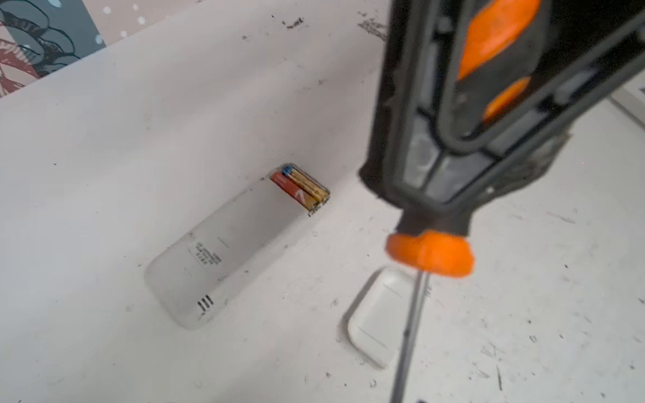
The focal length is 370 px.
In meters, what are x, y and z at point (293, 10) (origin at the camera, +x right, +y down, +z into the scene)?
(-0.038, -0.221, 0.460)

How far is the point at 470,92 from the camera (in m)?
0.08

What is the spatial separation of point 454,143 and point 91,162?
33.3 cm

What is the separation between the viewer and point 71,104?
0.36 m

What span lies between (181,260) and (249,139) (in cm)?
12.7

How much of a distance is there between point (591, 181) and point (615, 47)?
254 mm

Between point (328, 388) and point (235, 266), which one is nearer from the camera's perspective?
point (328, 388)

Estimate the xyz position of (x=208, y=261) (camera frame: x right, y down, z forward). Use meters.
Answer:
(-0.074, 0.036, 0.234)

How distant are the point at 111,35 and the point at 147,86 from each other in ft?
0.50

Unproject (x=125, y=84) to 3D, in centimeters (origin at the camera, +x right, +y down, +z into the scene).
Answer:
(-21.2, -11.7, 38.2)

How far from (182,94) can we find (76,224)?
159 millimetres

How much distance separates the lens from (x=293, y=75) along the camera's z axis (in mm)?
379

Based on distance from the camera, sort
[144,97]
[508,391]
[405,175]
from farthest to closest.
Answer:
[144,97], [508,391], [405,175]

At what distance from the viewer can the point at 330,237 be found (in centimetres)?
26.2

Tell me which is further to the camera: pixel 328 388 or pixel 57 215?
pixel 57 215

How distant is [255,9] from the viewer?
0.47 meters

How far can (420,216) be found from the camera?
3.21 inches

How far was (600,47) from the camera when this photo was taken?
73 millimetres

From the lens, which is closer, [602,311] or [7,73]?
[602,311]

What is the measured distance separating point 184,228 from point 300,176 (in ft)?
0.31

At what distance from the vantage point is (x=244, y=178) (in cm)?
29.7

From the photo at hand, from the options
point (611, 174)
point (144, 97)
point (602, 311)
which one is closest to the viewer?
point (602, 311)

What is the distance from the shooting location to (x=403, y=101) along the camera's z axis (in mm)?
74
